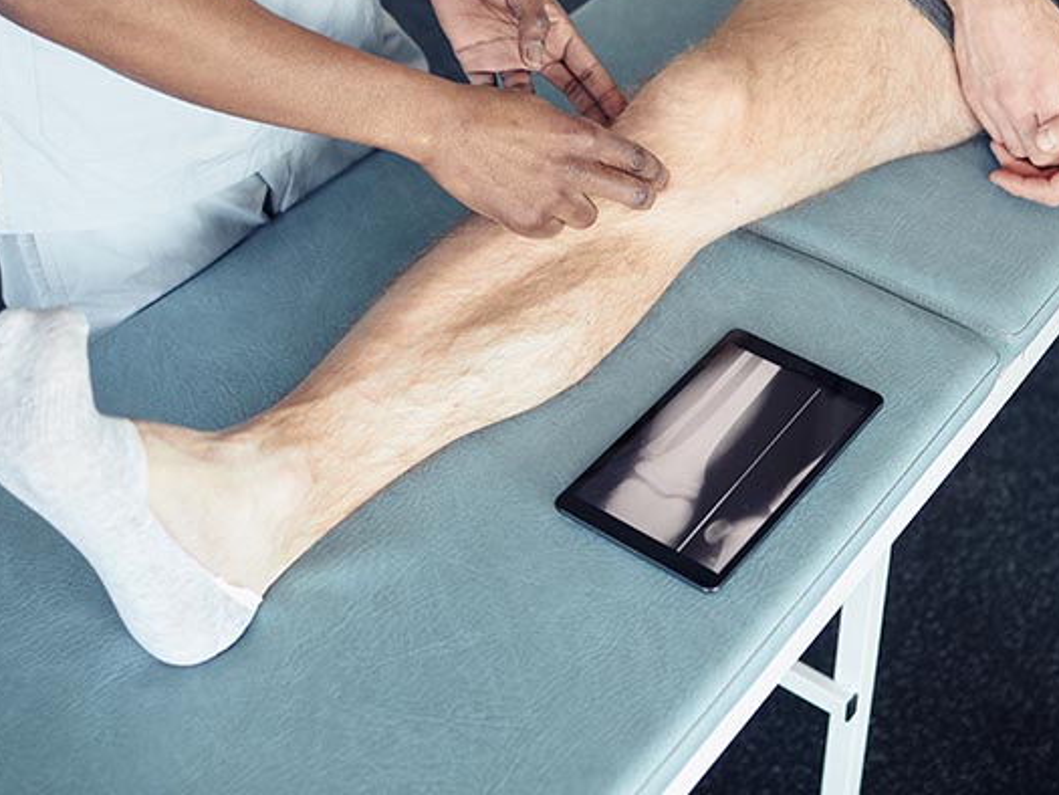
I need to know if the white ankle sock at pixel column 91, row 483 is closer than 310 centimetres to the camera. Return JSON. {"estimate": true}
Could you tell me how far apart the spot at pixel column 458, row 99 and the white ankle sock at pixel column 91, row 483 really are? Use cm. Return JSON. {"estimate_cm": 34.2}
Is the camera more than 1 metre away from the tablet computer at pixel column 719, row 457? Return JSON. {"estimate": true}
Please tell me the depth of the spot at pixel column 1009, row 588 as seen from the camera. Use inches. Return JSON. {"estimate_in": 82.3}
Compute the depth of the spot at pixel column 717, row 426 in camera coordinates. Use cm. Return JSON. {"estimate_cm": 161.2}
